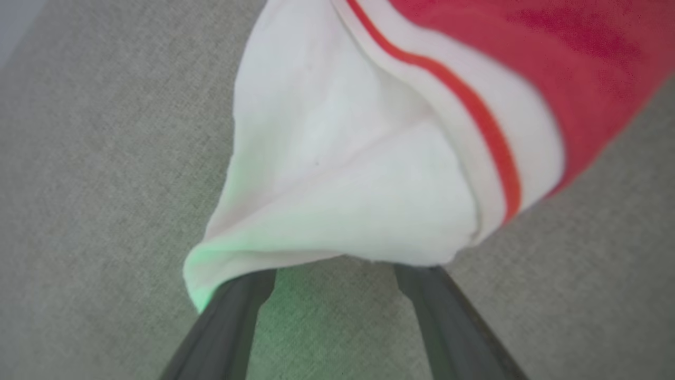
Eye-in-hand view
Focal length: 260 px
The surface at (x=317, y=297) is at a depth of eleven centimetres.
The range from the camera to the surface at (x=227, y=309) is seven centimetres.
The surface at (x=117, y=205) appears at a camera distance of thirteen centimetres.
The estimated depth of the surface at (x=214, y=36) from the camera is twelve centimetres.
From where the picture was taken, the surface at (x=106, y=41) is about fourteen centimetres away.
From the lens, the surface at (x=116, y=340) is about twelve centimetres away.
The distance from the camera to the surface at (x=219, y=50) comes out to twelve centimetres.
